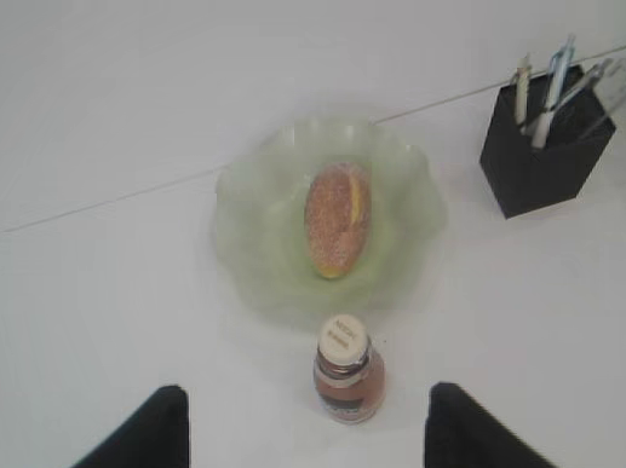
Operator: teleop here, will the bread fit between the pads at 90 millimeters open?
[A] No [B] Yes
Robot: [B] Yes
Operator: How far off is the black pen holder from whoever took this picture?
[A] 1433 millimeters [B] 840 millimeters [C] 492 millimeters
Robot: [C] 492 millimeters
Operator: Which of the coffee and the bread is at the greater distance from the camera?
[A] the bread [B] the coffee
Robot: [A] the bread
